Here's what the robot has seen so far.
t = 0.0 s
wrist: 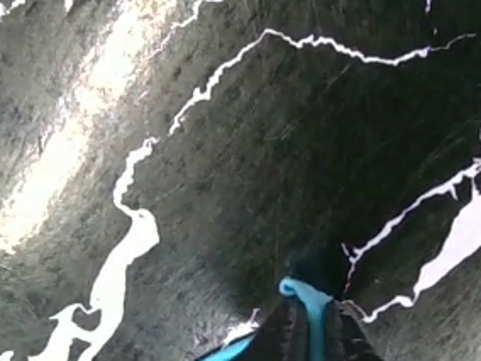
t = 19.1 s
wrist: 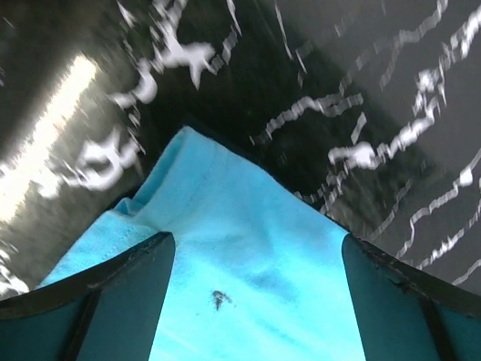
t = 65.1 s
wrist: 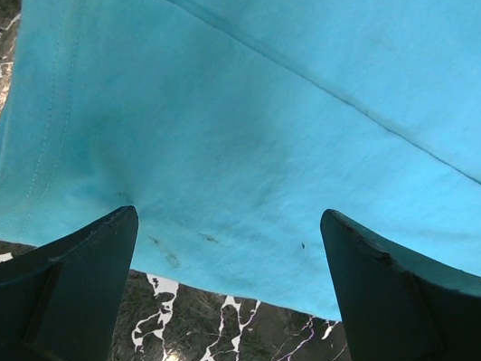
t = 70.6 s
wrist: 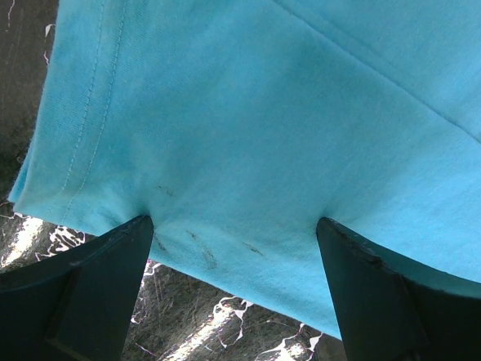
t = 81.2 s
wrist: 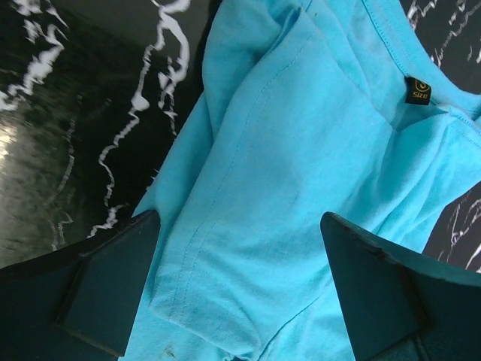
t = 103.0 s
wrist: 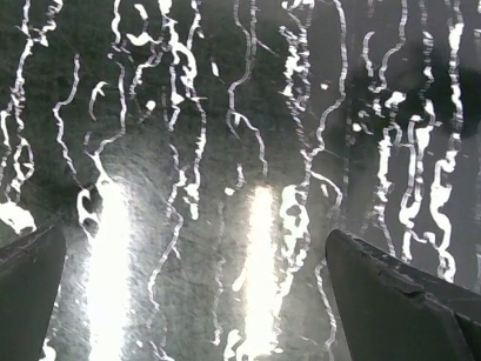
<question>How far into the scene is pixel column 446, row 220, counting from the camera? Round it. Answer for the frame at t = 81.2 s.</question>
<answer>25 centimeters</answer>
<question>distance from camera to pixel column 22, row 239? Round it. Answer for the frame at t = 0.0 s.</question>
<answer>15 centimeters</answer>
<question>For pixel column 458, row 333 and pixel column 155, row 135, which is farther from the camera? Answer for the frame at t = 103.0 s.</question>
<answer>Pixel column 155, row 135</answer>
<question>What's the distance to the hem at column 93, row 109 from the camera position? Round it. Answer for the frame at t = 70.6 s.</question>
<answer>12 centimeters</answer>
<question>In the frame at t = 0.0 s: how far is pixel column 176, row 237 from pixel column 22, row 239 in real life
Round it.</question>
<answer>3 centimeters</answer>
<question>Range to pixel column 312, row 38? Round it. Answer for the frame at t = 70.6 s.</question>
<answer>11 centimeters</answer>
